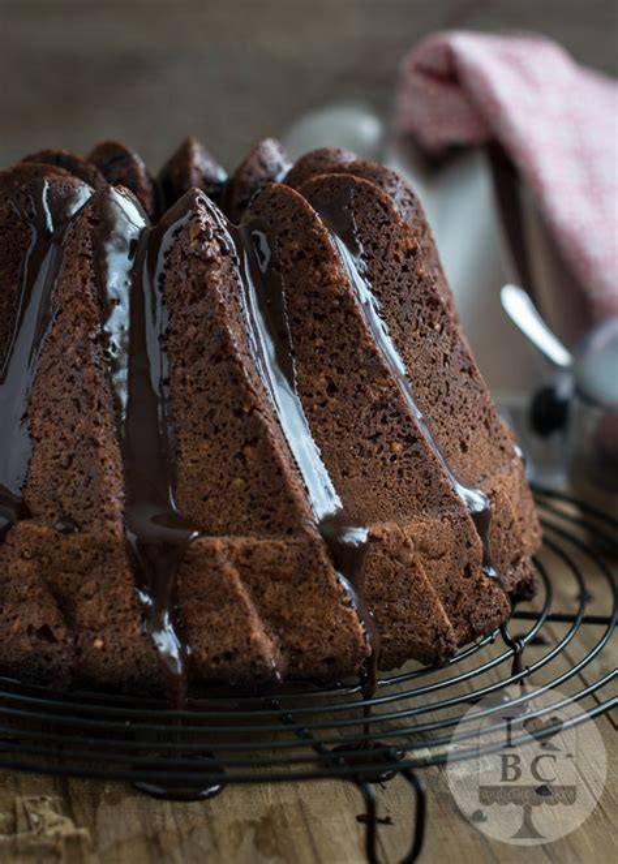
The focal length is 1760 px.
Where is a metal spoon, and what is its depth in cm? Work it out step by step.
Position in the image: (533, 326)
Opposite edges: (503, 286), (569, 368)
Apparent span = sqrt((569 - 503)^2 + (368 - 286)^2) = 105 px
Physical span: about 4.5 cm
Depth = focal length * physical span / apparent span = 1760 * 4.5 / 105 = 75.4 cm
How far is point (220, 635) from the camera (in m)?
0.522
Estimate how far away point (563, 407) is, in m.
0.784
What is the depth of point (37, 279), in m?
0.546
